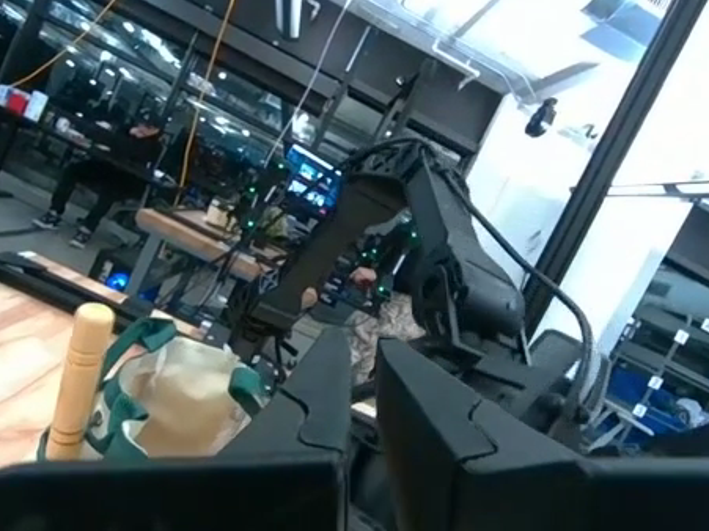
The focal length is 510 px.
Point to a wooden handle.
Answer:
(71,376)

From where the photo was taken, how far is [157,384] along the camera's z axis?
1.378ft

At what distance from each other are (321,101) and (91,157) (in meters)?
1.836

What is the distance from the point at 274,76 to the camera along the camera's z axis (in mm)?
4111

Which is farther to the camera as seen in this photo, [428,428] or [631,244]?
[631,244]

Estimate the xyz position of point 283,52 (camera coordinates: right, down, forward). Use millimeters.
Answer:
(-578, -1723, 4105)

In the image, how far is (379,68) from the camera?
425.2 centimetres

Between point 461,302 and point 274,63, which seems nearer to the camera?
point 461,302

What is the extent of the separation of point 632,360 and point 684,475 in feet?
14.853

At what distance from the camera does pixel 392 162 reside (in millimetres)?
534

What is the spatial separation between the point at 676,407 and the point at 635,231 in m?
1.385

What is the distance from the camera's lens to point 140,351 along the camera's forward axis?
43.6cm

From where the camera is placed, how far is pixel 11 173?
3.812 meters

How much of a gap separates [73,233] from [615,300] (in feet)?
13.421

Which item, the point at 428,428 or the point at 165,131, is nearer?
the point at 428,428

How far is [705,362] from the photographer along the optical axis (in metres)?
4.002

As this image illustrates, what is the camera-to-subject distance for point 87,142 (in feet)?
12.125

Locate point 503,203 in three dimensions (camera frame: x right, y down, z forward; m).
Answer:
(1.258, -0.527, 4.399)
